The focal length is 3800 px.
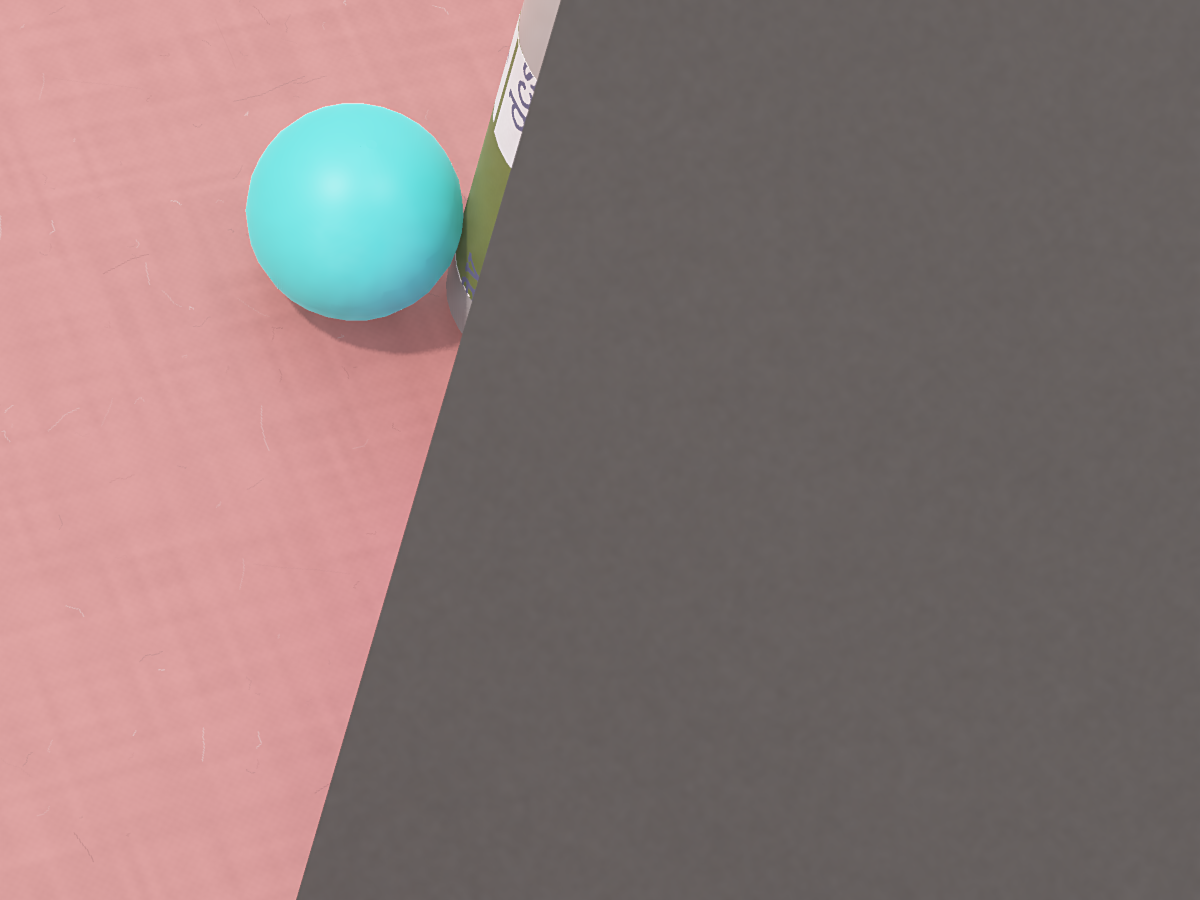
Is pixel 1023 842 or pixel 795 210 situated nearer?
pixel 795 210

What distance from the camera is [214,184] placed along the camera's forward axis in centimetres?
102.7

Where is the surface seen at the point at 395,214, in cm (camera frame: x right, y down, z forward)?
(-5.2, -6.0, 96.9)

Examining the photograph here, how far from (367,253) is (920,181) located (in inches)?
19.84

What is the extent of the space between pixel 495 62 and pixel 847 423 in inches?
22.43

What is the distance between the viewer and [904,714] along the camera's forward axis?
1.790 feet

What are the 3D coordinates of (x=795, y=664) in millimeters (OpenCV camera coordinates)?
(29, 31, 556)

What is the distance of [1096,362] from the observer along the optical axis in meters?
0.474

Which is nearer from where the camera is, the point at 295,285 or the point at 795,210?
the point at 795,210

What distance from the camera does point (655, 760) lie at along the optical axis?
0.598 m

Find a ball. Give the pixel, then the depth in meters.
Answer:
(354,211), 0.967 meters

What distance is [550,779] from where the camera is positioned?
62.2 centimetres

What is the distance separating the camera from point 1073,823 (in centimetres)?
53.4

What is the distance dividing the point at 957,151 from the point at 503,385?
0.116 m

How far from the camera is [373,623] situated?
959 mm

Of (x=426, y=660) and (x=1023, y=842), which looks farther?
(x=426, y=660)

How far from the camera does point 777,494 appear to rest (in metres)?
0.535
